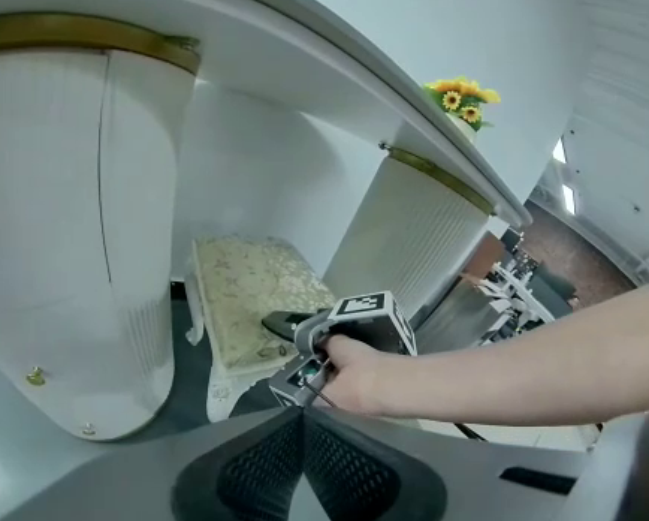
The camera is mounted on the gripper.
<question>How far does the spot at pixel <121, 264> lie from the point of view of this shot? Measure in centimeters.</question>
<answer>21.1</answer>
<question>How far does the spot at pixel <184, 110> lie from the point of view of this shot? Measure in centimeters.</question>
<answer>23.2</answer>
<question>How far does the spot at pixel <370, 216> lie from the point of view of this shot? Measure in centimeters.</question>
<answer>50.2</answer>
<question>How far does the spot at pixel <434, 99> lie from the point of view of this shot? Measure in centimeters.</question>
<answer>37.7</answer>
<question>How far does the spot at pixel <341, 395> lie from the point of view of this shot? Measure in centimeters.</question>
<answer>18.8</answer>
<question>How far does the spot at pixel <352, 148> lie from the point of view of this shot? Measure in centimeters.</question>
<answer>73.8</answer>
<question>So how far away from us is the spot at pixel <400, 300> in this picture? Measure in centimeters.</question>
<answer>50.1</answer>
